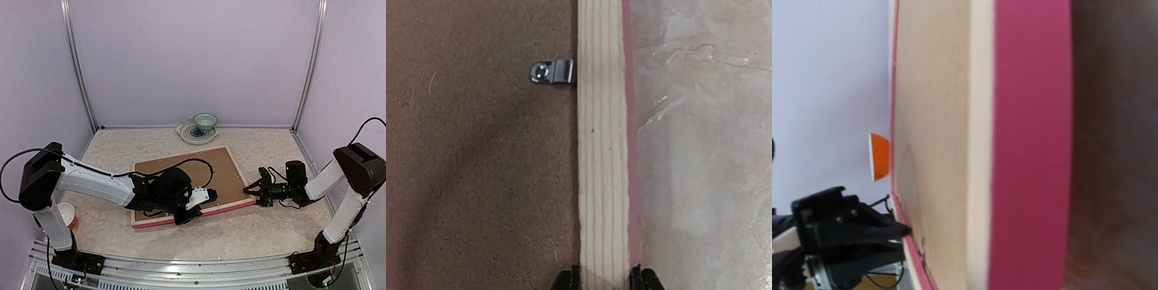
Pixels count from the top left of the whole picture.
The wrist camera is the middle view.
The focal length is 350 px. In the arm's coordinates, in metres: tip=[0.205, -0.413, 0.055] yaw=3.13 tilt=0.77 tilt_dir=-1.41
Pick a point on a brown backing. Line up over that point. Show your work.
Brown backing: at (429, 168)
Going straight down, the gripper lands at: (605, 283)
Offset right in the image: about -0.090 m
Offset up in the image: about 0.041 m
Image right, in the arm's axes = (cos(yaw), sin(yaw)) = (cos(3.13), sin(3.13)) = (-1.000, 0.012)
Image up, in the arm's axes = (-sin(yaw), cos(yaw)) = (-0.012, -1.000)
Move = offset right * image right + offset up * image up = -0.090 * (-1.000, 0.012) + 0.041 * (-0.012, -1.000) = (0.090, -0.042) m
Goal = tip + move = (0.205, -0.413) + (0.090, -0.042) = (0.295, -0.455) m
Distance to move = sqrt(0.090^2 + (-0.042)^2) = 0.099 m
Lined up to begin with (within 0.02 m)? 0.099 >= 0.02, so no
